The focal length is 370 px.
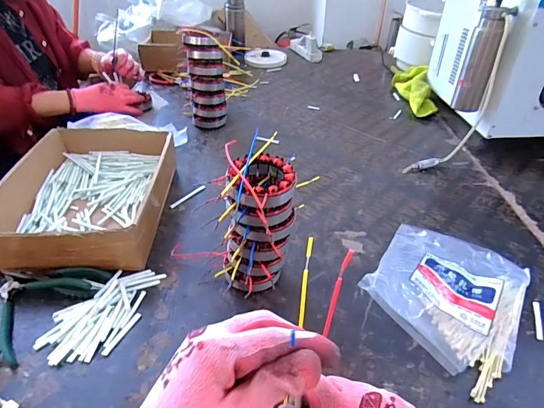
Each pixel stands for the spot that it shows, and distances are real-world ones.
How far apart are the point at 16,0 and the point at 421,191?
1053 mm

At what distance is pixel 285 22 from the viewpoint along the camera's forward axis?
1996mm

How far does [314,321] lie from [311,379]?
1.009 feet

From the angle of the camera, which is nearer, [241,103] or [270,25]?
[241,103]

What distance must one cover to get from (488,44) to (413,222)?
0.417 m

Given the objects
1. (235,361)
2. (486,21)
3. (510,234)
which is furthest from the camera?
(486,21)

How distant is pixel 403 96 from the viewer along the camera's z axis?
113.6cm

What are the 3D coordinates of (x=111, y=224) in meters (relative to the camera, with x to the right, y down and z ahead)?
(-0.284, 0.036, 0.655)

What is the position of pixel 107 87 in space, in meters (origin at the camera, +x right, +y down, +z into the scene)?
(-0.418, -0.295, 0.937)

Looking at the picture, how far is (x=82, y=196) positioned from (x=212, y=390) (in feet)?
1.994

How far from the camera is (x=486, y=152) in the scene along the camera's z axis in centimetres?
88.0

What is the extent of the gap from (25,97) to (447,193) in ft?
3.128

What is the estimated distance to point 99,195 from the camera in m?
0.702

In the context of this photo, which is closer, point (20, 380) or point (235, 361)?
point (235, 361)

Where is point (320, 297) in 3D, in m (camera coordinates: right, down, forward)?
(0.072, 0.139, 0.548)

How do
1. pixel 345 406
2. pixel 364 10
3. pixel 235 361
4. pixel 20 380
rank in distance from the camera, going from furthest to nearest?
pixel 364 10 → pixel 20 380 → pixel 345 406 → pixel 235 361

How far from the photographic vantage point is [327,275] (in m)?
0.579

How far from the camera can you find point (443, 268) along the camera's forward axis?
1.842ft

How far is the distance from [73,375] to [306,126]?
2.507ft

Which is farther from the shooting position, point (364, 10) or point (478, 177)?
point (364, 10)

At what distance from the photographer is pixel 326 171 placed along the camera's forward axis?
0.826 m

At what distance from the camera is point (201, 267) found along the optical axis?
1.919ft

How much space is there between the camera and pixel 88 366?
0.457m
